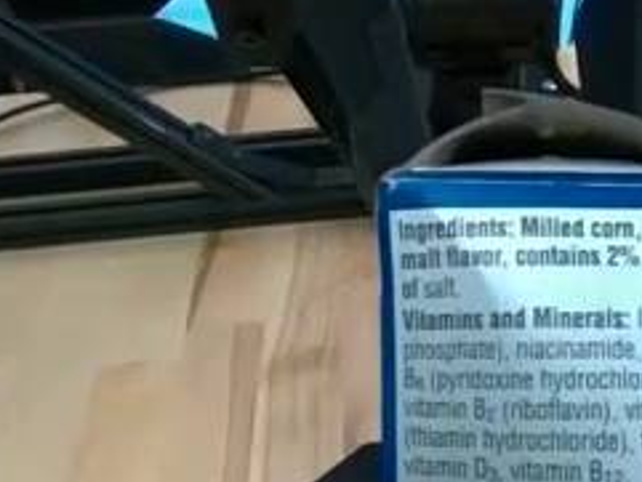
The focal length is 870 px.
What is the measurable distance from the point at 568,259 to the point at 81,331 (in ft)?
1.474

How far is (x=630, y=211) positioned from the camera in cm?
8.5

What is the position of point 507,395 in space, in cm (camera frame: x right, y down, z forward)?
(1.9, 1.6, 8.6)

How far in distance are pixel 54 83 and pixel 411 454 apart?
449 mm

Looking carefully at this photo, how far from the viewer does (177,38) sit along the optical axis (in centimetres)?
67.6

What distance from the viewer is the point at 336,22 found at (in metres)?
0.135

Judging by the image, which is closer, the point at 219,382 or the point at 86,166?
the point at 219,382

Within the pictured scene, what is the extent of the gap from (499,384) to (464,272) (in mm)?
12

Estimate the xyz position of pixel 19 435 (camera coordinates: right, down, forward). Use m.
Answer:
(-0.148, 0.098, 0.452)

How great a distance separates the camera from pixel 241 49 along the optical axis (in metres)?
0.171

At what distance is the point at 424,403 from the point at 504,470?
0.42 inches

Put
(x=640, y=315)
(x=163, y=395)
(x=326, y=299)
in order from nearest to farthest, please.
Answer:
(x=640, y=315)
(x=163, y=395)
(x=326, y=299)

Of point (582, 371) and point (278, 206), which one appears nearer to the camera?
point (582, 371)

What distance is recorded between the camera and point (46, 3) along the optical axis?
0.601ft

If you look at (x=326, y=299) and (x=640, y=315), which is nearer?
(x=640, y=315)

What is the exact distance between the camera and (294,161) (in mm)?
573

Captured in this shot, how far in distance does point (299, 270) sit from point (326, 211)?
0.158 ft

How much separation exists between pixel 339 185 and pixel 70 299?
6.71 inches

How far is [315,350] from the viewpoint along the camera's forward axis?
0.463 meters

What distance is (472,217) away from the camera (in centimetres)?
8.9

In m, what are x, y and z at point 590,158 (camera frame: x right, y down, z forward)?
(0.033, -0.010, 0.102)

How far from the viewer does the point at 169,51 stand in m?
0.673

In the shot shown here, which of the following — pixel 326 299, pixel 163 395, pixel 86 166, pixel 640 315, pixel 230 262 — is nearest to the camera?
pixel 640 315
